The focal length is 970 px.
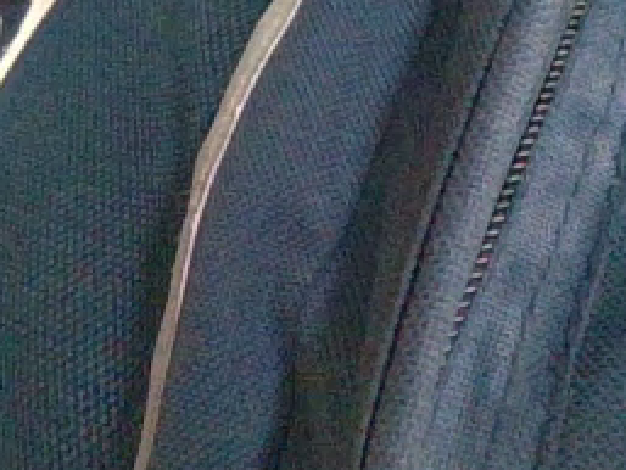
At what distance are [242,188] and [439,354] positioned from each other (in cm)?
5.1

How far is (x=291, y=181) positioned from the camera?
12.8cm

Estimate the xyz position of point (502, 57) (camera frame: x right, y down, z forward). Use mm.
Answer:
(20, -19, 101)

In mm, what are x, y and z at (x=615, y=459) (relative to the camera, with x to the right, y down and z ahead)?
(33, 25, 106)

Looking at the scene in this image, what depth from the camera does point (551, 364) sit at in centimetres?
11.0

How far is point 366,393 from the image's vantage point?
0.284 feet

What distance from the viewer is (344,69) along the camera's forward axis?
5.15 inches

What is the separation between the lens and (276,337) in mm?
120

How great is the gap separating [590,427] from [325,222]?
0.040 meters

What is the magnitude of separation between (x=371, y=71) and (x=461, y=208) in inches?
1.63

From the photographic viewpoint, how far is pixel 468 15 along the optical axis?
0.369 feet

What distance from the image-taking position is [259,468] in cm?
11.5

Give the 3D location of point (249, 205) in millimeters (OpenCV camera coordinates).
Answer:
(-8, -4, 129)

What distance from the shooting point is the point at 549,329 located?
11.0 cm

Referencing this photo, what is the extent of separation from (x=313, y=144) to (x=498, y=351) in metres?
0.040

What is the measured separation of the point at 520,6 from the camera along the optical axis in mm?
105
